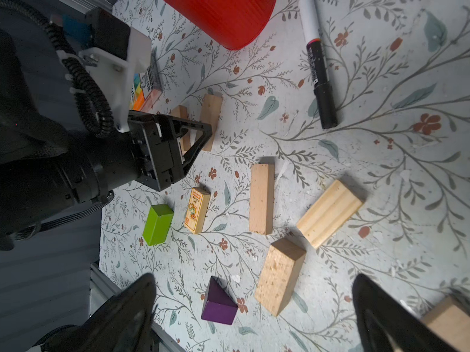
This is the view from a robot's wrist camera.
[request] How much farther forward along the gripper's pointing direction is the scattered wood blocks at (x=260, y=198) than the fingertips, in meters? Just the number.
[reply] 0.125
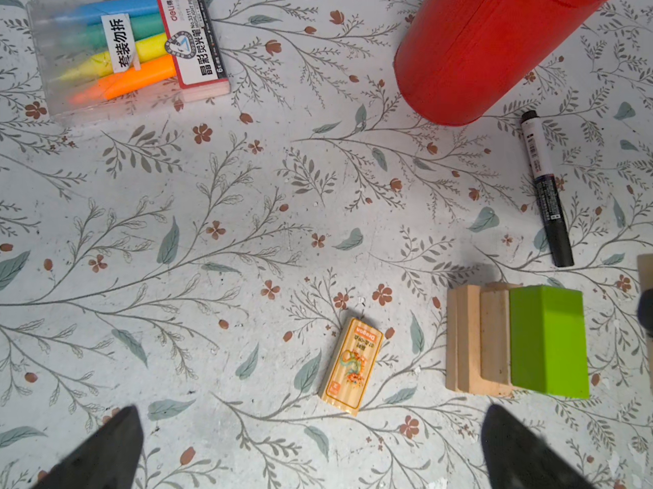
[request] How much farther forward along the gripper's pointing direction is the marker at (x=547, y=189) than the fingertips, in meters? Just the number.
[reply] 0.241
